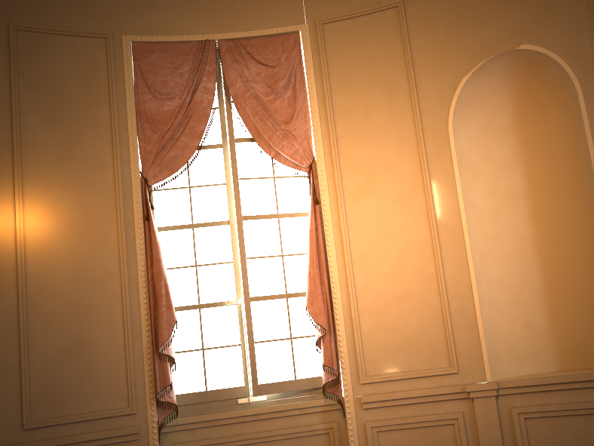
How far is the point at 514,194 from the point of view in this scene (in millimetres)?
4904

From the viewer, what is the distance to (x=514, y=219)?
4.87 metres

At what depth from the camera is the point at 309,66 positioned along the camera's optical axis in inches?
206

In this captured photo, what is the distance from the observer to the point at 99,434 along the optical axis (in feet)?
14.8

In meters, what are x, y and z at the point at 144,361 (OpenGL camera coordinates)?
(-1.06, -0.97, -4.74)

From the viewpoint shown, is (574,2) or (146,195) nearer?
(574,2)

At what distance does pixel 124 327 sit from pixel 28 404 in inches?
29.8

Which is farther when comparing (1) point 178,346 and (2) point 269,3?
(2) point 269,3

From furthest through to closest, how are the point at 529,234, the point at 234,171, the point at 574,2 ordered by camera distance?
the point at 234,171 → the point at 529,234 → the point at 574,2

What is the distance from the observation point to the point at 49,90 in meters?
4.97

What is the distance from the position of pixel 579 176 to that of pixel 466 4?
1494 millimetres

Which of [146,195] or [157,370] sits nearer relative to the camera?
[157,370]

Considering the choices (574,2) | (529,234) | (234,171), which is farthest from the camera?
(234,171)

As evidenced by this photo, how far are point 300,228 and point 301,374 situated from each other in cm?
111

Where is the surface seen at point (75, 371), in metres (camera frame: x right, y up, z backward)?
(-1.48, -1.00, -4.60)

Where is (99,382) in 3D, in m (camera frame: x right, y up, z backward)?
(-1.33, -1.08, -4.64)

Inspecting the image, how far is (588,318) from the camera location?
4522 mm

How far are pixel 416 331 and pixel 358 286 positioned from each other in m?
0.53

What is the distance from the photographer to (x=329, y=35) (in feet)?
17.2

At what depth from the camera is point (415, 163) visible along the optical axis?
4.87 m

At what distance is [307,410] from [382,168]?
1.88 meters

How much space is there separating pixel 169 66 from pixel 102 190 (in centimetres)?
109

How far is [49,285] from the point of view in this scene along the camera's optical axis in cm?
467
